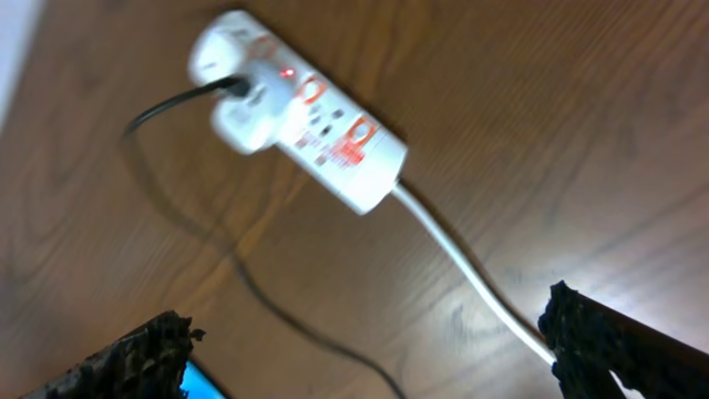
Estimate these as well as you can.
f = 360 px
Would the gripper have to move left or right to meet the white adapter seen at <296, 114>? left
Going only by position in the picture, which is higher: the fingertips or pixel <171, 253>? pixel <171, 253>
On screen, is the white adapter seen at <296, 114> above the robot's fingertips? yes
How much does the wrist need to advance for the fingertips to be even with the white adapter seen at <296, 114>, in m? 0.225 m
